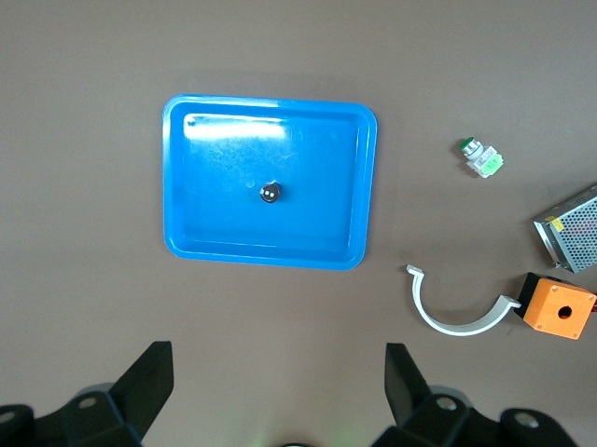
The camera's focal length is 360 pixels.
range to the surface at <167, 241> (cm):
60.4
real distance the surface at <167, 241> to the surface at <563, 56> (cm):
68.4
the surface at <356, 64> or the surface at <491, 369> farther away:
surface at <491, 369>
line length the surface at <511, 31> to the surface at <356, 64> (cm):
23.4
